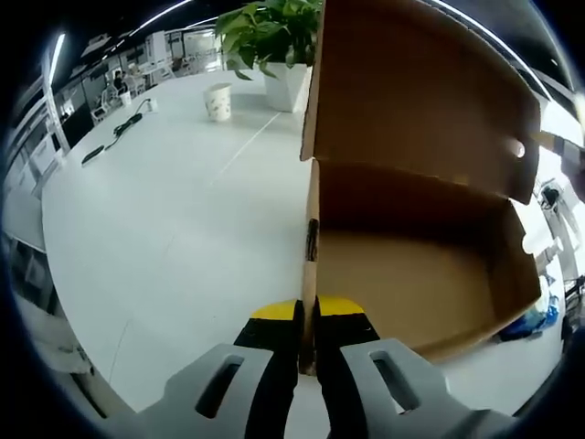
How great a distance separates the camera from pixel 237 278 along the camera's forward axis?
178 millimetres

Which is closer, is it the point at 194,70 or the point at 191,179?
the point at 191,179

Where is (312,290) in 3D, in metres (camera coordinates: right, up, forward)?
(0.006, -0.040, 0.093)

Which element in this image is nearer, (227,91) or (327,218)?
(327,218)

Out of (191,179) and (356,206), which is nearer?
(356,206)

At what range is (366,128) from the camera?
14.1 centimetres

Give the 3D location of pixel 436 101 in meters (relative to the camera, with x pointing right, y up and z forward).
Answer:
(0.122, 0.099, 0.121)

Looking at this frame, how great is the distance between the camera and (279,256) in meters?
0.197

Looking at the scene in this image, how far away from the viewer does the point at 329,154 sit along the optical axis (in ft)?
0.501

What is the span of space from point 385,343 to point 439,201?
0.182 metres

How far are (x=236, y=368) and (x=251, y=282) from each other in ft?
0.429

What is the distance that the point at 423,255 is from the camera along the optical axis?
19.7 cm

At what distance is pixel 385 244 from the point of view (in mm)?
206

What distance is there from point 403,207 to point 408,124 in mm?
86

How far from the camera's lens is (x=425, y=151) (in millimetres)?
144

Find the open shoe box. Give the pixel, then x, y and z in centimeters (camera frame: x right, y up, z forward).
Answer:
[411,274], at (12.4, -7.0, 18.2)

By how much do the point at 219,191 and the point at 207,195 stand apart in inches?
0.75

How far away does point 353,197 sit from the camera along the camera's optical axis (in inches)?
7.04
